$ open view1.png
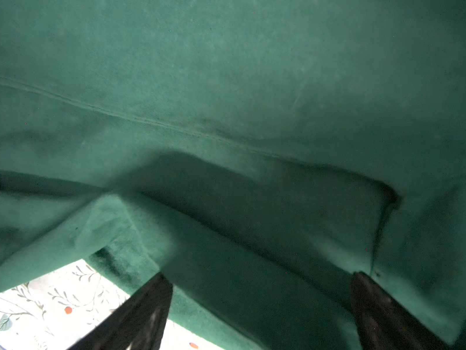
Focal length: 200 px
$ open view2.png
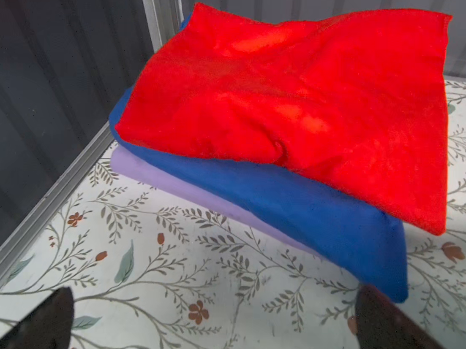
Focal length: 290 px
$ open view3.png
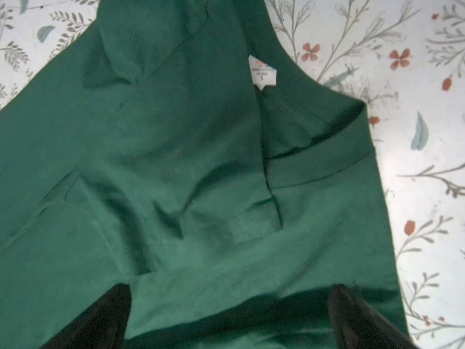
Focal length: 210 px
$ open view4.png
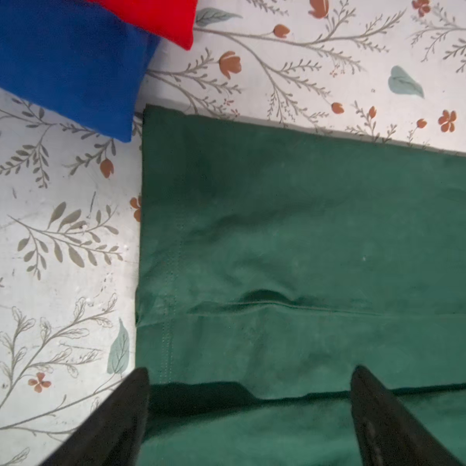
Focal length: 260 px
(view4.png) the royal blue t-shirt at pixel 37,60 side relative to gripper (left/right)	left
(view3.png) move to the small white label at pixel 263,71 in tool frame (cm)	right: 2.8, then up: 8.5, then forward: 11.5
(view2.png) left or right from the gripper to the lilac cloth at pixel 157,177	left
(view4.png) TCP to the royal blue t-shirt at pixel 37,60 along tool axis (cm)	7.9
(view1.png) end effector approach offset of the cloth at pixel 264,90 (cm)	5.4
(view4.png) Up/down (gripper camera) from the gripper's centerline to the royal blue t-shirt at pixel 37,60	up
